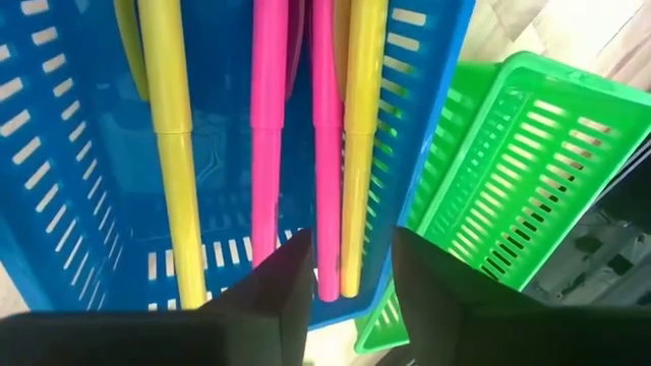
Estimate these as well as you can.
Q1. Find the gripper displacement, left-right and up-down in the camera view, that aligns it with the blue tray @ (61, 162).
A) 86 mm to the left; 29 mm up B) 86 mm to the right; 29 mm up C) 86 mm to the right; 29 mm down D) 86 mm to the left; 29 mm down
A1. A

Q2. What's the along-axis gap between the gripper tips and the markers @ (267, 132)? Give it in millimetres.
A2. 16 mm.

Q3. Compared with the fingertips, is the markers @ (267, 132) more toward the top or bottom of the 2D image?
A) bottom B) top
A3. B

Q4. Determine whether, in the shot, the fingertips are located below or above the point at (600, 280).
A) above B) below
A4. A

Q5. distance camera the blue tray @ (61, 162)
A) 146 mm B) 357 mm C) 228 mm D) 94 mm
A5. D

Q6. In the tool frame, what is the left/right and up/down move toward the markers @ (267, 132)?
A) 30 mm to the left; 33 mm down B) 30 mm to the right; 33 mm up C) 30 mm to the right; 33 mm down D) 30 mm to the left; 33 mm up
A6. D

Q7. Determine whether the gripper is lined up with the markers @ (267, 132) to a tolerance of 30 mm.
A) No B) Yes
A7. A

